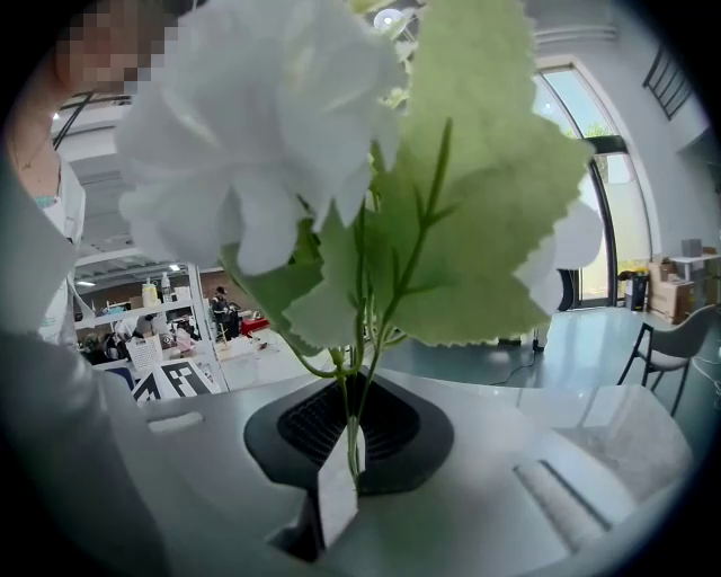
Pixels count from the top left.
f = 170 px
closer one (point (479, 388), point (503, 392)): point (503, 392)
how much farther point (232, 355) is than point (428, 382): 1.12 metres
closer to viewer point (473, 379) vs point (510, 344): point (473, 379)
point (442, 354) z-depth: 1.86 metres
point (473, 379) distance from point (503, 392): 1.32 metres
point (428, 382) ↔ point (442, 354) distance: 1.67 metres
